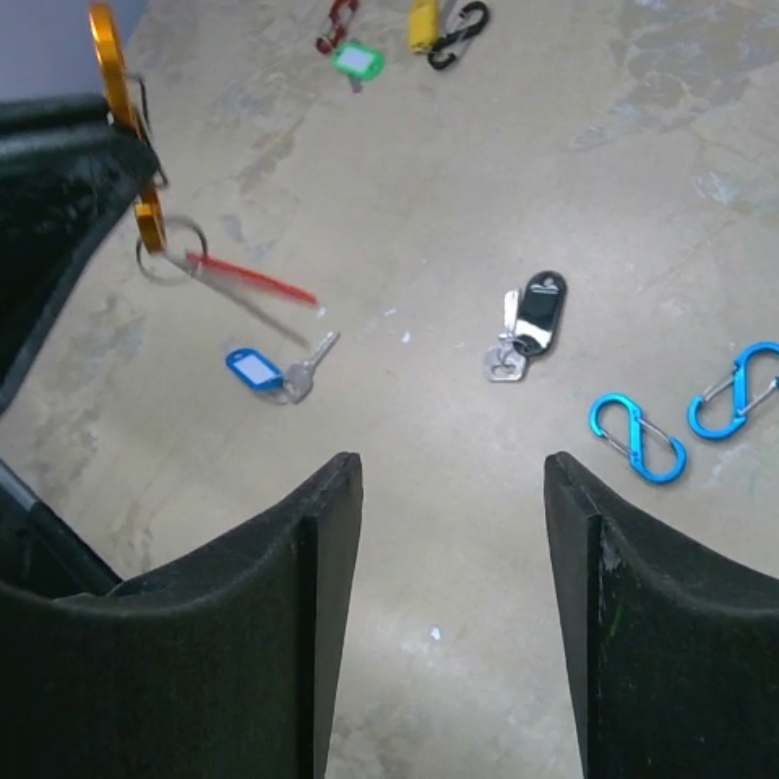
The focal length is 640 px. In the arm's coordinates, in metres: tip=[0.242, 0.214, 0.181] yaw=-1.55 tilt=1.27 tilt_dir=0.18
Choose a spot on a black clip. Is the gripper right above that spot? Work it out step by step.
Black clip: pixel (440, 60)
Where the gripper would land: (630, 539)
Offset right in the picture ≈ -0.090 m
Offset up in the picture ≈ 0.315 m
Picture right, in the arm's axes = (cos(yaw), sin(yaw)) = (cos(-1.55), sin(-1.55)) = (0.021, -1.000)
Picture up, in the arm's axes = (-sin(yaw), cos(yaw)) = (1.000, 0.021)
Move = offset right * picture right + offset up * picture up = -0.090 * (0.021, -1.000) + 0.315 * (1.000, 0.021) = (0.313, 0.097) m
Target = tip + move = (0.242, 0.214) + (0.313, 0.097) = (0.555, 0.311) m
Distance to move = sqrt(0.313^2 + 0.097^2) = 0.328 m
Lined up (within 0.02 m)? 0.328 >= 0.02, so no
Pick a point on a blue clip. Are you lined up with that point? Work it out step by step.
Blue clip: pixel (635, 453)
Where the gripper would land: (630, 539)
Offset right in the picture ≈ 0.008 m
Offset up in the picture ≈ 0.038 m
Picture right, in the arm's axes = (cos(yaw), sin(yaw)) = (cos(-1.55), sin(-1.55)) = (0.021, -1.000)
Picture up, in the arm's axes = (-sin(yaw), cos(yaw)) = (1.000, 0.021)
Move = offset right * picture right + offset up * picture up = 0.008 * (0.021, -1.000) + 0.038 * (1.000, 0.021) = (0.038, -0.007) m
Target = tip + move = (0.242, 0.214) + (0.038, -0.007) = (0.280, 0.207) m
Distance to move = sqrt(0.038^2 + (-0.007)^2) = 0.039 m
Lined up (within 0.02 m)? 0.039 >= 0.02, so no
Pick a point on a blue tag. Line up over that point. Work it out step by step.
Blue tag: pixel (249, 365)
Where the gripper would land: (630, 539)
Offset right in the picture ≈ -0.234 m
Offset up in the picture ≈ 0.126 m
Picture right, in the arm's axes = (cos(yaw), sin(yaw)) = (cos(-1.55), sin(-1.55)) = (0.021, -1.000)
Picture up, in the arm's axes = (-sin(yaw), cos(yaw)) = (1.000, 0.021)
Move = offset right * picture right + offset up * picture up = -0.234 * (0.021, -1.000) + 0.126 * (1.000, 0.021) = (0.121, 0.237) m
Target = tip + move = (0.242, 0.214) + (0.121, 0.237) = (0.363, 0.451) m
Distance to move = sqrt(0.121^2 + 0.237^2) = 0.266 m
Lined up to begin with (within 0.02 m)? 0.266 >= 0.02, so no
